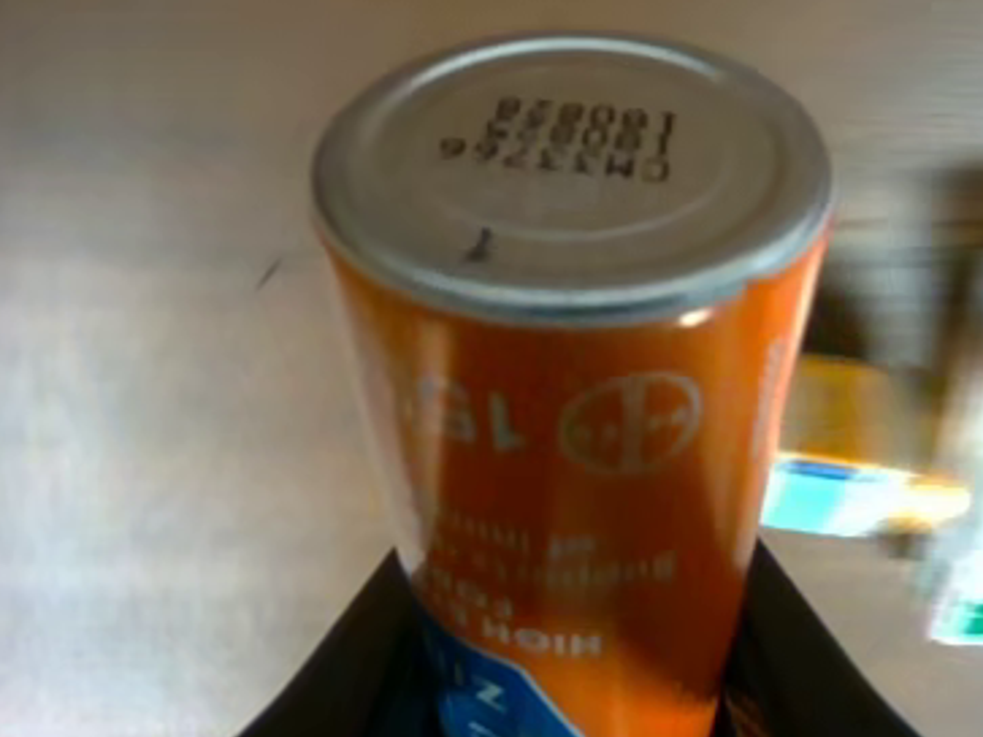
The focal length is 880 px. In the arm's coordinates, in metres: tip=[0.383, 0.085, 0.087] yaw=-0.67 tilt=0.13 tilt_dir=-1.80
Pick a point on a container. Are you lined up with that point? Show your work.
Container: pixel (575, 177)
Spot straight below the gripper: (558, 152)
Gap right in the picture: about 0.000 m
Gap up in the picture: about 0.052 m, after correcting for the viewing angle (in raw pixels, the point is below the landing spot)
Picture right, in the arm's axes = (cos(yaw), sin(yaw)) = (cos(-0.67), sin(-0.67)) = (0.784, -0.621)
Picture up, in the arm's axes = (-sin(yaw), cos(yaw)) = (0.621, 0.784)
Move = gap right * picture right + gap up * picture up = 0.000 * (0.784, -0.621) + 0.052 * (0.621, 0.784) = (0.032, 0.041) m
Target = tip + move = (0.383, 0.085) + (0.032, 0.041) = (0.415, 0.126) m
Distance to move = sqrt(0.032^2 + 0.041^2) = 0.052 m
Lined up (within 0.02 m)? 0.052 >= 0.02, so no
